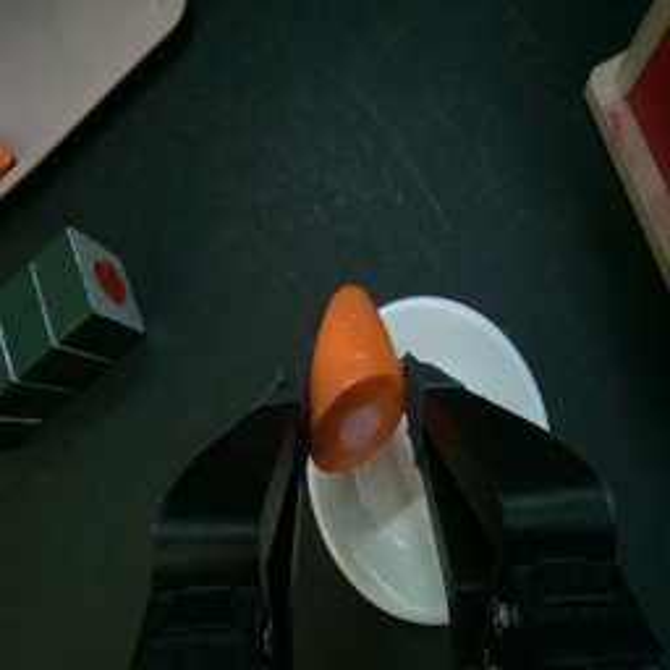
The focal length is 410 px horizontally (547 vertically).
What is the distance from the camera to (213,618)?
0.068 meters

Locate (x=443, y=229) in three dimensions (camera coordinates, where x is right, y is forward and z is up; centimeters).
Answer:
(4.8, 18.5, 3.5)

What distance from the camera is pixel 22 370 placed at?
176mm

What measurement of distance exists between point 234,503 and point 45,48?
0.279 metres

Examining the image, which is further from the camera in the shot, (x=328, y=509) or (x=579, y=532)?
(x=328, y=509)

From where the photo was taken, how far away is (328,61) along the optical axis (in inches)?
8.31

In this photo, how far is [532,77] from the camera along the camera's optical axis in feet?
0.623

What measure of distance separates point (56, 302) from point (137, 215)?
0.180 ft

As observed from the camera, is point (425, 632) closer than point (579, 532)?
No

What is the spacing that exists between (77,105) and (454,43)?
202 millimetres

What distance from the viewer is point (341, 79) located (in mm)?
208

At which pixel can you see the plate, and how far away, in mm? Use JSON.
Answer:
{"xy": [393, 545], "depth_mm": 162}

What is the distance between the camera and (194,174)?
0.213m

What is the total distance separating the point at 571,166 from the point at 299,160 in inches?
4.91

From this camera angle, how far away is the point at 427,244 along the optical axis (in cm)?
18.5

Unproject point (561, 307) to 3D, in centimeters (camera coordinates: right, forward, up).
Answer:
(9.3, 17.0, 0.8)

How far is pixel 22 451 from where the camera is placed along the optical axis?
20.5 centimetres
